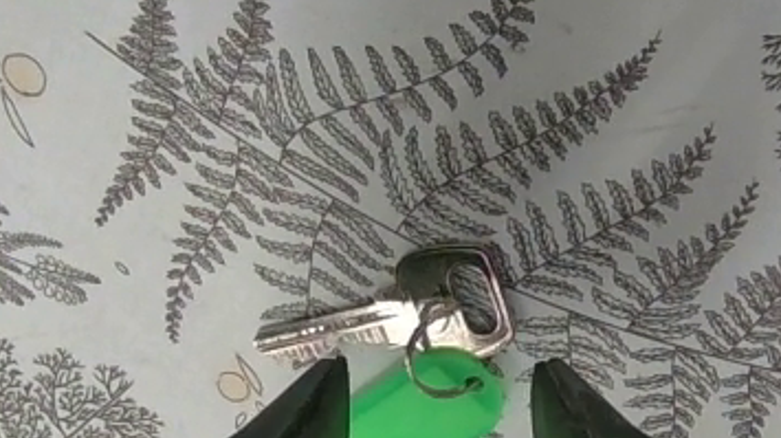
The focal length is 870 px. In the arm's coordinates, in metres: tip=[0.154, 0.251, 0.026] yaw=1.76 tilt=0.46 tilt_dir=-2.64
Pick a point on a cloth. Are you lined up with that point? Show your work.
Cloth: at (137, 31)
Spot straight below the gripper: (458, 320)
Offset right in the picture ≈ -0.058 m
Offset up in the picture ≈ 0.055 m
Picture right, in the arm's axes = (cos(yaw), sin(yaw)) = (cos(1.76), sin(1.76)) = (-0.188, 0.982)
Picture up, in the arm's axes = (-sin(yaw), cos(yaw)) = (-0.982, -0.188)
Move = offset right × picture right + offset up × picture up = -0.058 × (-0.188, 0.982) + 0.055 × (-0.982, -0.188) = (-0.043, -0.067) m
New position = tip + move = (0.154, 0.251) + (-0.043, -0.067) = (0.111, 0.184) m
Distance to move = √((-0.043)² + (-0.067)²) = 0.080 m
Lined up (within 0.02 m)? 0.080 ≥ 0.02, so no
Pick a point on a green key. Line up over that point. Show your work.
Green key: at (405, 428)
Spot straight below the gripper: (458, 320)
Offset right in the picture ≈ -0.011 m
Offset up in the picture ≈ -0.024 m
Picture right, in the arm's axes = (cos(yaw), sin(yaw)) = (cos(1.76), sin(1.76)) = (-0.188, 0.982)
Picture up, in the arm's axes = (-sin(yaw), cos(yaw)) = (-0.982, -0.188)
Move = offset right × picture right + offset up × picture up = -0.011 × (-0.188, 0.982) + (-0.024) × (-0.982, -0.188) = (0.026, -0.006) m
New position = tip + move = (0.154, 0.251) + (0.026, -0.006) = (0.180, 0.245) m
Distance to move = √(0.026² + (-0.006)²) = 0.027 m
Lined up to begin with (within 0.02 m)? 0.027 ≥ 0.02, so no
